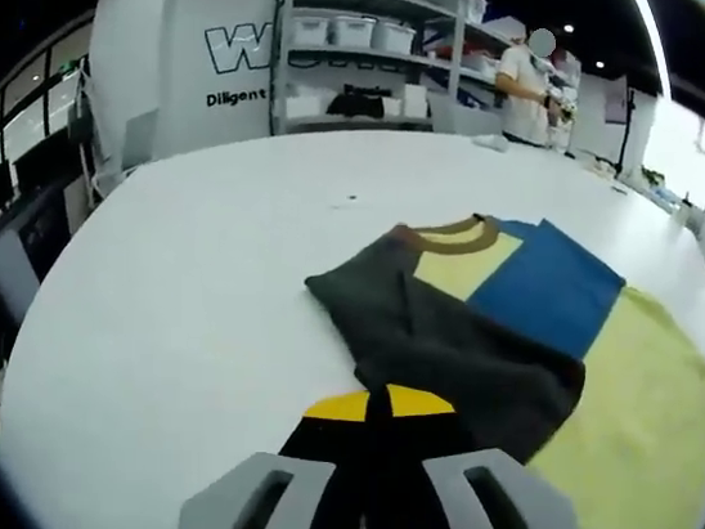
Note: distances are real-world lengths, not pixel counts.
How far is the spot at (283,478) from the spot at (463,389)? 10.5 cm
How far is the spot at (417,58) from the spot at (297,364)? 237.6 cm
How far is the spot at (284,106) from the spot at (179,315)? 182.2 cm
